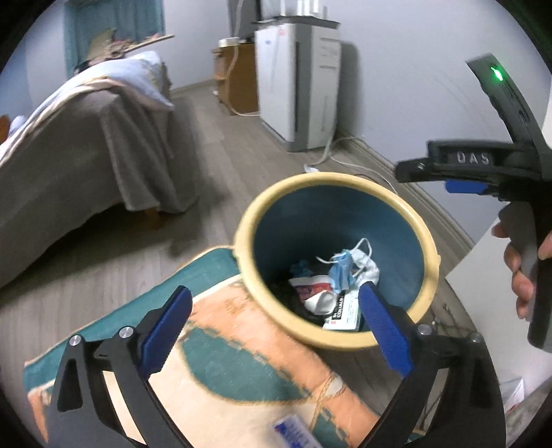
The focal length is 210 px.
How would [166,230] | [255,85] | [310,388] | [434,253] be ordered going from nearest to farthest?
[310,388]
[434,253]
[166,230]
[255,85]

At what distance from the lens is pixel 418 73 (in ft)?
1.359

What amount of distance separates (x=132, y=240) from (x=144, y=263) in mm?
118

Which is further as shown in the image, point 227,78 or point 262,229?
point 227,78

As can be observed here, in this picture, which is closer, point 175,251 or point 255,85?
point 175,251

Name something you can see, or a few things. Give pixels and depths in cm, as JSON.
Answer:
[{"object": "rug", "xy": [241, 362], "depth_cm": 17.4}]

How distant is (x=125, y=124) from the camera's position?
14.13 inches

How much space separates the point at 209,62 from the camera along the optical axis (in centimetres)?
204.6

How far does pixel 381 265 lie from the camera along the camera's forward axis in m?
0.345

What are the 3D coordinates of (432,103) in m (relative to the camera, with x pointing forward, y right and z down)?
(0.430, 0.474, -0.377)

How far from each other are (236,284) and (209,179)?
2.058 feet

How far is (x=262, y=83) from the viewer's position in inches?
33.75

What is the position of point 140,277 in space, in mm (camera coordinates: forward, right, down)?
(488, -373, 138)

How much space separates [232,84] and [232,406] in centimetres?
143.9

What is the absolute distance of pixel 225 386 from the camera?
6.21 inches

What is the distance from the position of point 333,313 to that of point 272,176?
1.806ft

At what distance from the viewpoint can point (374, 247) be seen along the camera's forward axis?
13.87 inches

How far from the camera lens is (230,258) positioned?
0.854 feet
